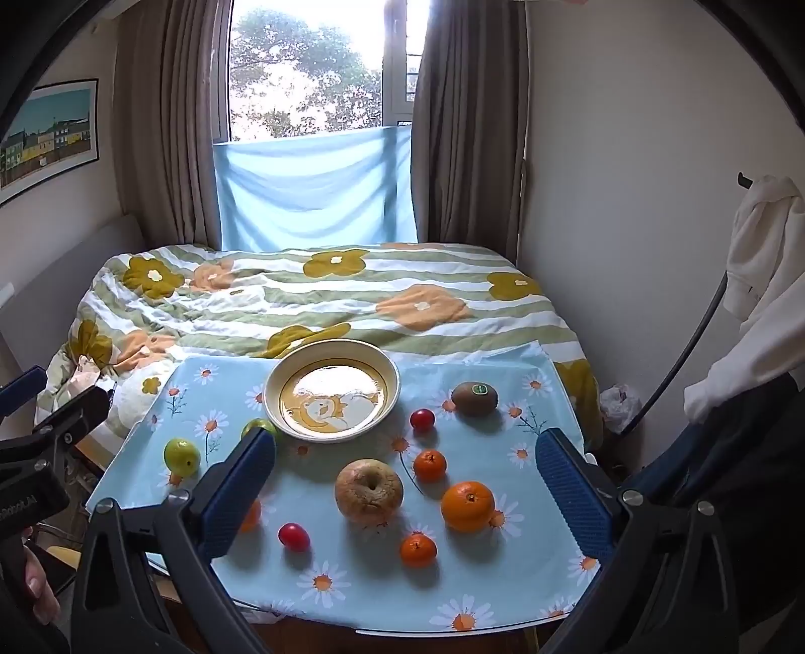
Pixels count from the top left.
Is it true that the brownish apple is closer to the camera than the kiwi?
yes
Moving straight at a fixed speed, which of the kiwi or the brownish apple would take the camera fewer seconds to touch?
the brownish apple
